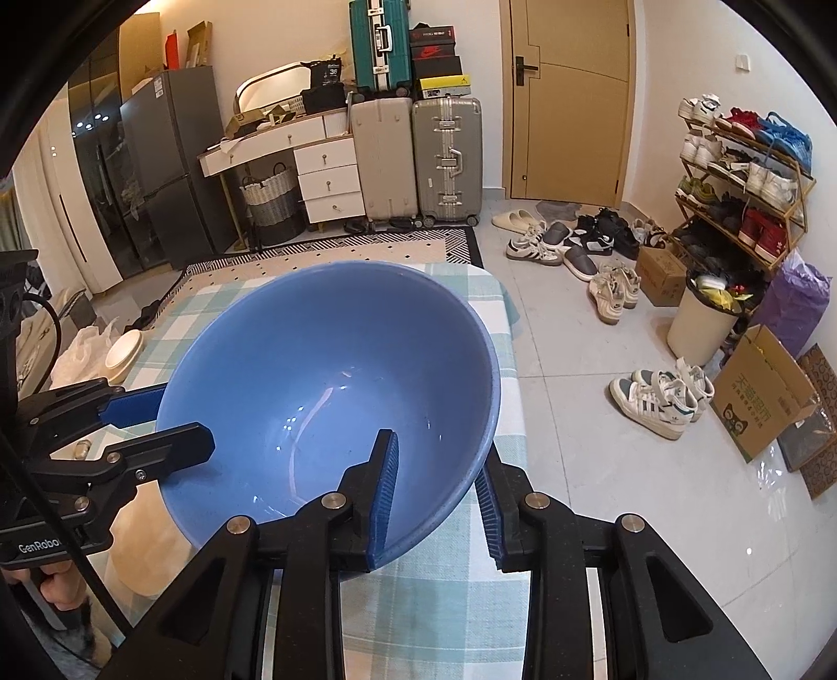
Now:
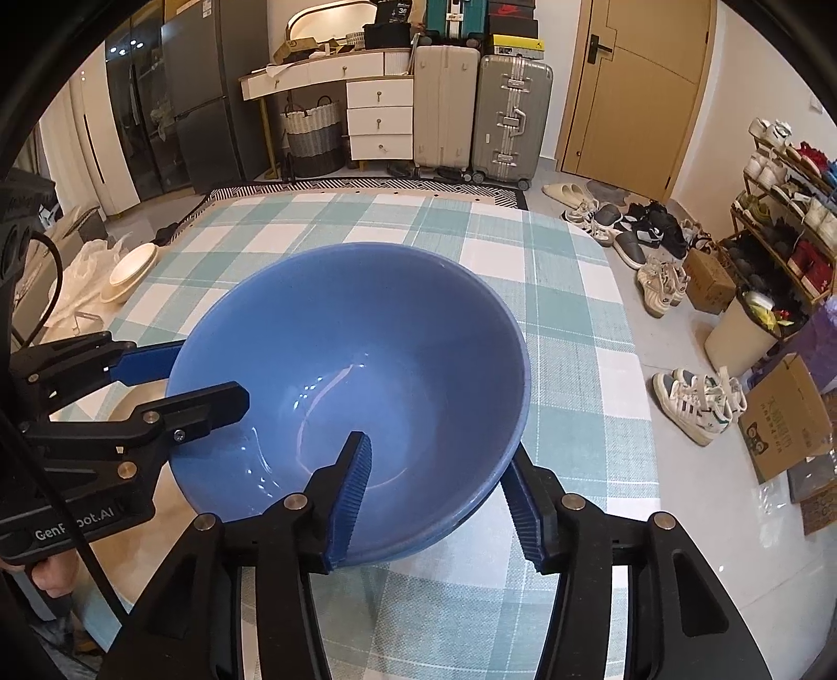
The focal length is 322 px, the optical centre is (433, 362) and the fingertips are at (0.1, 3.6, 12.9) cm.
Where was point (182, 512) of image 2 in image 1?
[180, 540]
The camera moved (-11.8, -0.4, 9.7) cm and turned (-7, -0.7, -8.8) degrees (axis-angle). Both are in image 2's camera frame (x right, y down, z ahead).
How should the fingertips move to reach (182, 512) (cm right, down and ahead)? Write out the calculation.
In image 1: (180, 540)
Lens distortion: too large to triangulate
Depth by eye ~ 18.9 cm
Right of the camera ~ -21.6 cm
Down from the camera ~ 12.9 cm
From the fingertips = (right, down, depth) - fingertips = (-21.6, 12.9, 18.9) - (0.1, 3.6, 12.9) = (-21.7, 9.3, 6.0) cm
Between the fingers? no
